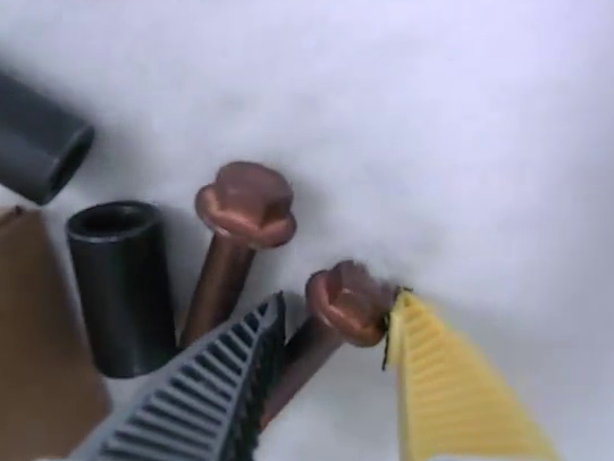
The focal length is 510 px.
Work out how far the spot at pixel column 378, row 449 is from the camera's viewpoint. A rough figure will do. Somewhere near 16 cm.
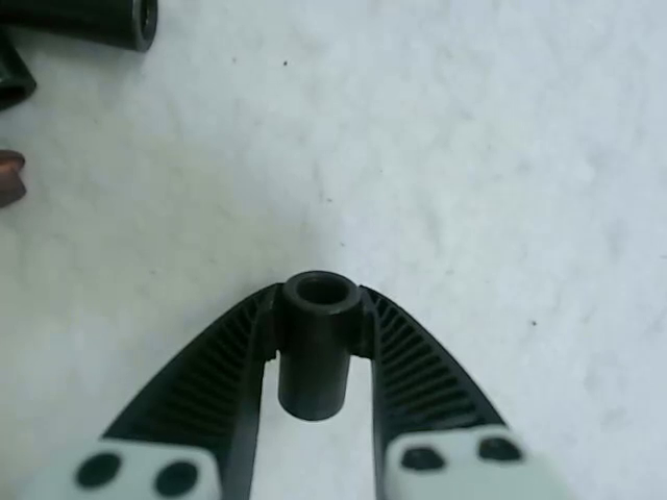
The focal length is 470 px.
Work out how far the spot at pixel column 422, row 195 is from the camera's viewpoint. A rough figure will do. Somewhere near 16 cm.
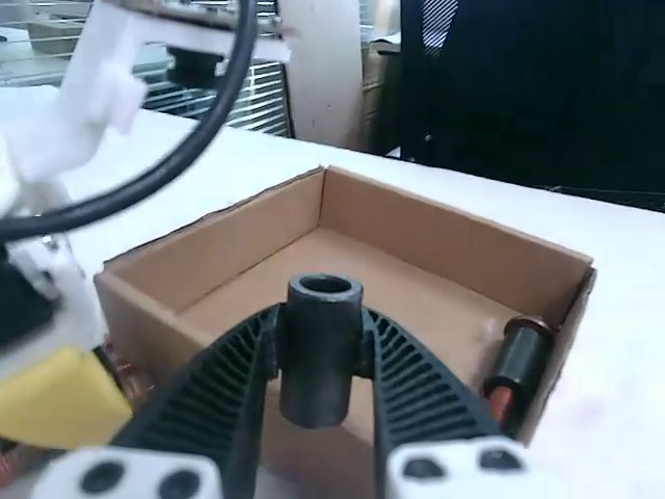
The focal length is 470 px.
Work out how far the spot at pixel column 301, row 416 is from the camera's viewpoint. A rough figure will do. Somewhere near 12 cm.
